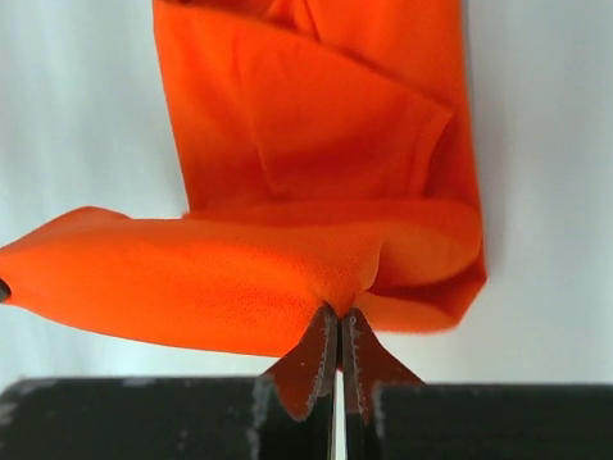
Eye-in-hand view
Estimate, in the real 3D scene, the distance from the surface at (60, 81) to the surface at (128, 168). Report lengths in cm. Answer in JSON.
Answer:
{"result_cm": 11.0}
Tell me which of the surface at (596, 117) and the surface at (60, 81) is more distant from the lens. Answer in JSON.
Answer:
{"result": "surface at (60, 81)"}
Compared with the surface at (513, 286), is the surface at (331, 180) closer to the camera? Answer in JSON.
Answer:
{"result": false}
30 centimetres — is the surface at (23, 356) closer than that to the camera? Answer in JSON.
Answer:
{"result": false}
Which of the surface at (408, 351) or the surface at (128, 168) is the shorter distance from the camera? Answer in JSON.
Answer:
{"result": "surface at (408, 351)"}
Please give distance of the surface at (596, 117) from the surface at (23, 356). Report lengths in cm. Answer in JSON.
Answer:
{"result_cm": 74.4}
